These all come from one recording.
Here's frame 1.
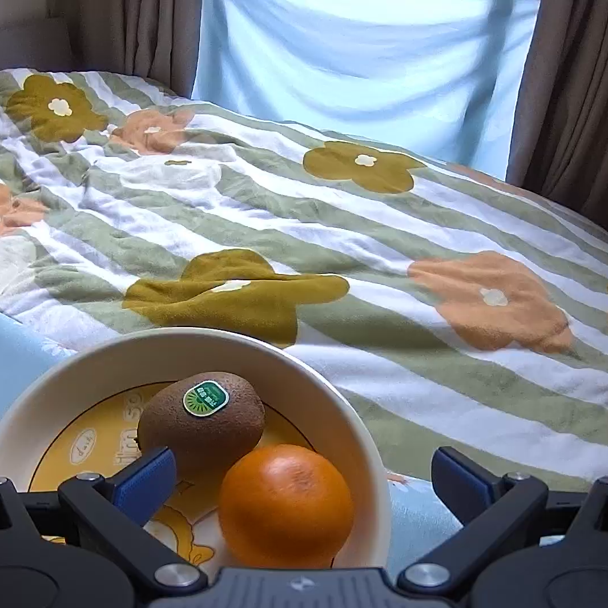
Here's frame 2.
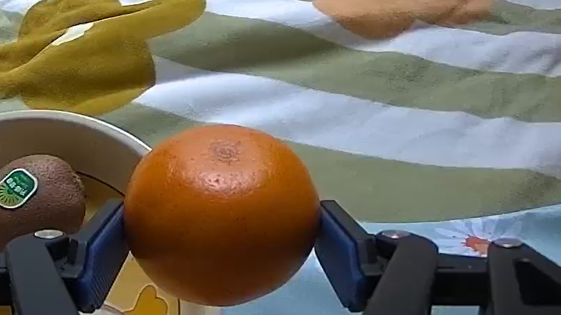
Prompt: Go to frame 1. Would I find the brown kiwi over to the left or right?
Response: left

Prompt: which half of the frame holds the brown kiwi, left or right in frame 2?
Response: left

